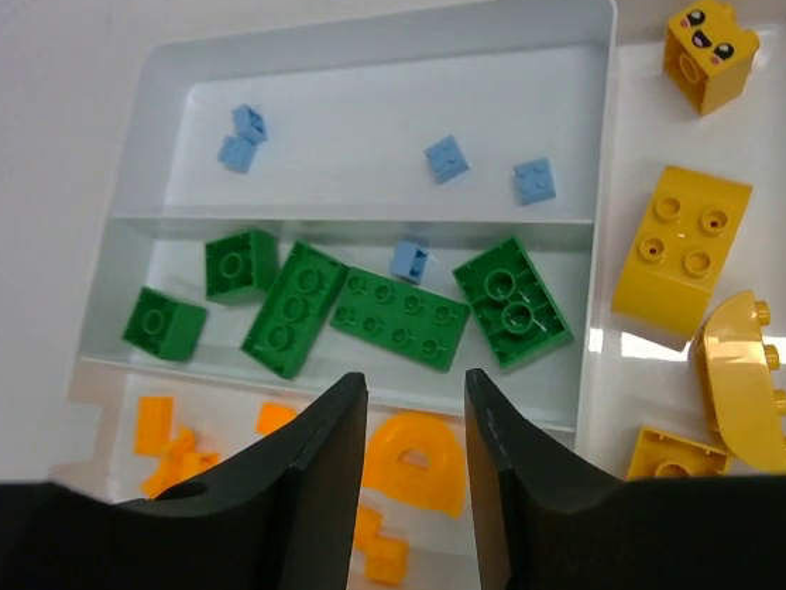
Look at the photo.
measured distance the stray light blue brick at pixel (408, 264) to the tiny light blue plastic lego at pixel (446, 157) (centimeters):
6
